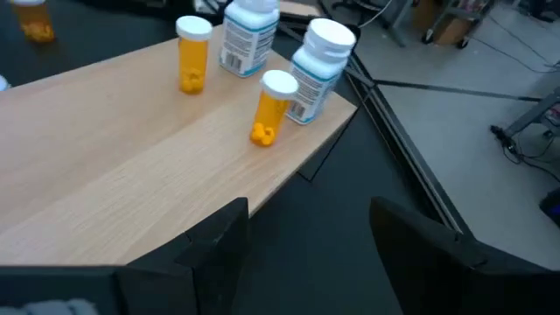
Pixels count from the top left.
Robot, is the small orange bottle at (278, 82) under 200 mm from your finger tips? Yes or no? Yes
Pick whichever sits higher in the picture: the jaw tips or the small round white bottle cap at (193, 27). The small round white bottle cap at (193, 27) is higher in the picture.
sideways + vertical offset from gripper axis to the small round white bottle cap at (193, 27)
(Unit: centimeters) It's 7.8 cm left and 7.4 cm up.
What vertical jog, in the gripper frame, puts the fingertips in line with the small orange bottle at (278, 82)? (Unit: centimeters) You'd move 3.5 cm up.
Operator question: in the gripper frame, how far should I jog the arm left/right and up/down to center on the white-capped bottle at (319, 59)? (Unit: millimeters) You'd move 20 mm right and 50 mm up.
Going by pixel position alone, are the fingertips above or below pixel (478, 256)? The fingertips appear above pixel (478, 256) in the picture.
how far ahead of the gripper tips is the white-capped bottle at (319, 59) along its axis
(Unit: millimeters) Approximately 146 mm.
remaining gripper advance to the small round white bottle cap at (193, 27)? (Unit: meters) About 0.142 m.
